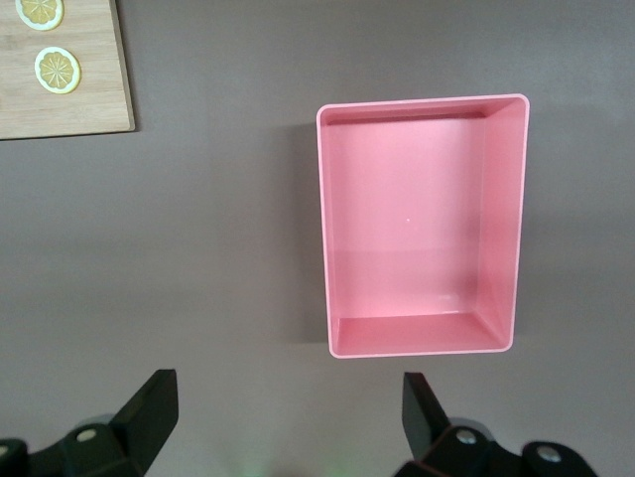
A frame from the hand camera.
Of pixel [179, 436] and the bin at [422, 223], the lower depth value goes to the bin at [422, 223].
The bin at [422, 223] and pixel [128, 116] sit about 44.2 cm from each other.
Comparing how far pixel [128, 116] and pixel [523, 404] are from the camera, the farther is pixel [523, 404].
